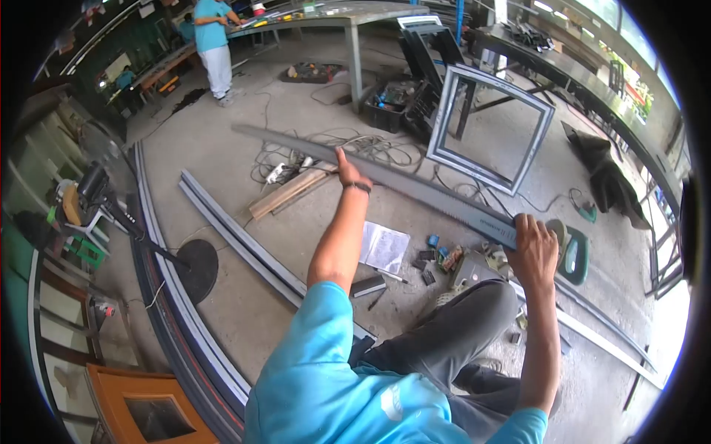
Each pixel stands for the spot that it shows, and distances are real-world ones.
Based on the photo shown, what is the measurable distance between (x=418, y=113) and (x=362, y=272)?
1.054 meters

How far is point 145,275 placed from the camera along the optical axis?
917 millimetres

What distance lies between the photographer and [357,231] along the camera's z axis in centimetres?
48.1

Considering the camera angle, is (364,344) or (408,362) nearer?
(408,362)

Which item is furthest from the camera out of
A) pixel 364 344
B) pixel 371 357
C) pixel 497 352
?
pixel 497 352

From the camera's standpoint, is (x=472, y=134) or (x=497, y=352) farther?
(x=472, y=134)

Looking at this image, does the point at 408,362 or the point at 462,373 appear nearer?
the point at 408,362

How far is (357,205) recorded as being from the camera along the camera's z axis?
1.650 ft

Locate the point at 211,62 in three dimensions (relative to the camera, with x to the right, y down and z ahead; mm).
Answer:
(-1253, -1509, 1361)

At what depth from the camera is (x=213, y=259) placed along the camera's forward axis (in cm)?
98.7

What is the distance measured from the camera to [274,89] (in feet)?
6.125

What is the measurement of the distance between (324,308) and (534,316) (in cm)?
34.5

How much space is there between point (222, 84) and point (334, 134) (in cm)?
147.1

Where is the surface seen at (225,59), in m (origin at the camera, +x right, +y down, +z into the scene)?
(-1.151, -1.564, 1.426)

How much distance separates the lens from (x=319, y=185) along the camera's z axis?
1.192 m

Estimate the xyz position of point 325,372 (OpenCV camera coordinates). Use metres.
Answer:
(-0.024, 0.145, 0.196)

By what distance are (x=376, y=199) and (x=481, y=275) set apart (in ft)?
2.056

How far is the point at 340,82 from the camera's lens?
1.810 meters

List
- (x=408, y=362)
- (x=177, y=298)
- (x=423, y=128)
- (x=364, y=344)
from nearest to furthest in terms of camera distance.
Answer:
(x=408, y=362) → (x=364, y=344) → (x=177, y=298) → (x=423, y=128)

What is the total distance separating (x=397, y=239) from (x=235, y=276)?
2.599 feet

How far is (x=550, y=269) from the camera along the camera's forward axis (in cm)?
26.6

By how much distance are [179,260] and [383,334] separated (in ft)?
3.510

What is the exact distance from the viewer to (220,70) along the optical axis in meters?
1.478
